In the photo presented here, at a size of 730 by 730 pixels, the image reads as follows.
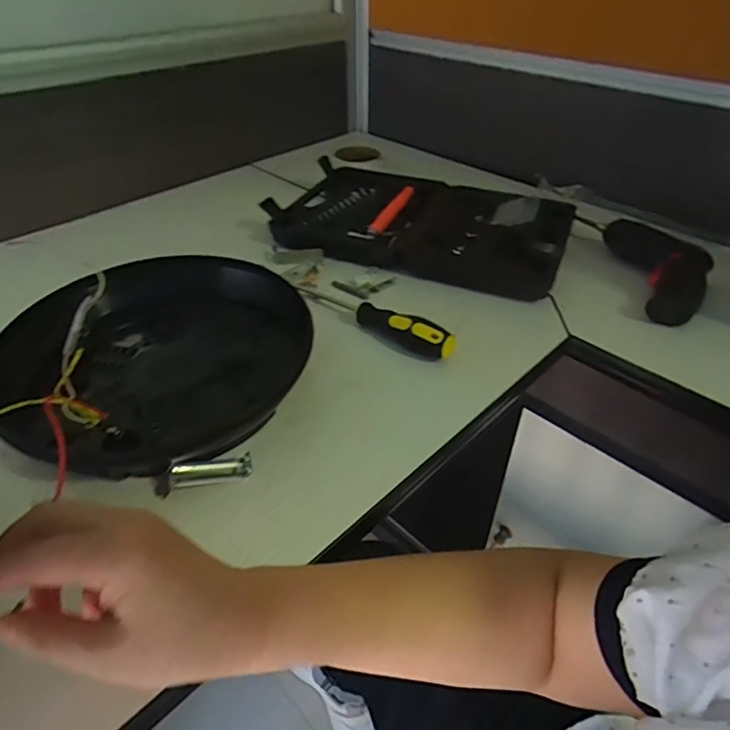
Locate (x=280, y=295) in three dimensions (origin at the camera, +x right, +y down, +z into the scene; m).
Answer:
(-0.078, -0.064, 0.476)

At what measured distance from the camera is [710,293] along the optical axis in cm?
51.9

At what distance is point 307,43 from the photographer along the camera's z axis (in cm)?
84.3

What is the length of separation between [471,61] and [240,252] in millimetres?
418

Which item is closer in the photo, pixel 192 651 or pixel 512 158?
pixel 192 651

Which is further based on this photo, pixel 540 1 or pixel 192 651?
pixel 540 1

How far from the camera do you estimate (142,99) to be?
3.099ft

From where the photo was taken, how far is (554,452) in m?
0.634

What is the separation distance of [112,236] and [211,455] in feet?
1.400

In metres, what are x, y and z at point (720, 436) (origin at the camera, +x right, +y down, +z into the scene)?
(0.302, 0.061, 0.438)

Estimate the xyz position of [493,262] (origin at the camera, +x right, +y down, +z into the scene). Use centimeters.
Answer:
(14.3, -11.5, 57.4)

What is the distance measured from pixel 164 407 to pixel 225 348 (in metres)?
0.075

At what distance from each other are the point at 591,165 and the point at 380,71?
40.7cm

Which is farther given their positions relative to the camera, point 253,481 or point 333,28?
point 333,28

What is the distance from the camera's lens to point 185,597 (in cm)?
22.2

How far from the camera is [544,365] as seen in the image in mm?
468

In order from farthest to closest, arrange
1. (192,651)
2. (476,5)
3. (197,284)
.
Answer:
(476,5), (197,284), (192,651)

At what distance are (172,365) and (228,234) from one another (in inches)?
11.38

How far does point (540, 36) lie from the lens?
616 mm

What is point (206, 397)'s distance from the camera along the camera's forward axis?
42.0cm

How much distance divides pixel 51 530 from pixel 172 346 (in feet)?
0.824

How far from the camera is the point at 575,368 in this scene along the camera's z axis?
20.43 inches

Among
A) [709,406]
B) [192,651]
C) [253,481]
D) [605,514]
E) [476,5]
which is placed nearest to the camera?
[192,651]
